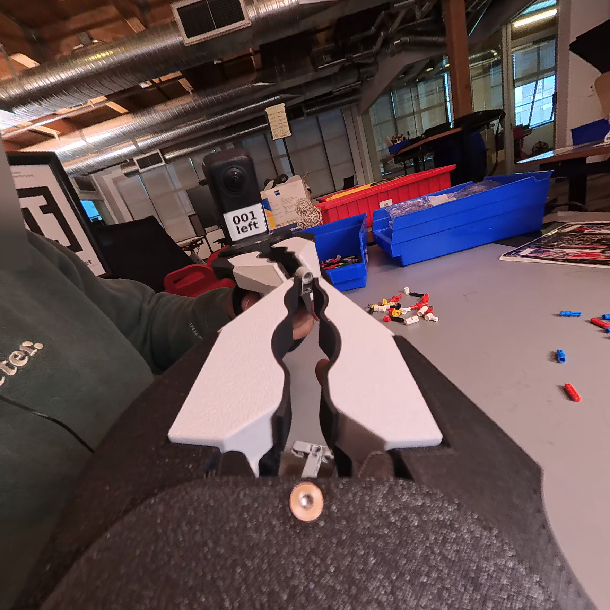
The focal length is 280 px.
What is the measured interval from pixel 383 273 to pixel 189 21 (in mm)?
3646

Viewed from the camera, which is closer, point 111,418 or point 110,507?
point 110,507

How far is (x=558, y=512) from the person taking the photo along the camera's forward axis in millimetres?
145

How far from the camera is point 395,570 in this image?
0.136 feet

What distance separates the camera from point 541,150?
16.214 ft

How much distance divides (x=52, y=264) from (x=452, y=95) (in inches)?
201.67

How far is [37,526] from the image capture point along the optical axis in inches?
6.04

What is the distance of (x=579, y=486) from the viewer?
15.2cm

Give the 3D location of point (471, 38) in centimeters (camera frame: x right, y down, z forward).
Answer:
(282.3, -451.1, 470.9)

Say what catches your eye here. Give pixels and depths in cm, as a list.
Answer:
- instruction sheet (580, 243): 42.2 cm

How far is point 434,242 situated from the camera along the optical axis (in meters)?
0.54

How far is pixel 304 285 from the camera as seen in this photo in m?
0.15

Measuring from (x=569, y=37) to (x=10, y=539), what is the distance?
19.507 ft

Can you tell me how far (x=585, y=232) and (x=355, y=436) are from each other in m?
0.62

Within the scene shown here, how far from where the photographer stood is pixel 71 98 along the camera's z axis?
3.18 metres

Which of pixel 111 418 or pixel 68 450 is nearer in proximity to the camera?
pixel 68 450

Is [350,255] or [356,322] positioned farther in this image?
[350,255]

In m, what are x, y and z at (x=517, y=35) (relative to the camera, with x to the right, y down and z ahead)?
(3.416, -4.313, 4.439)
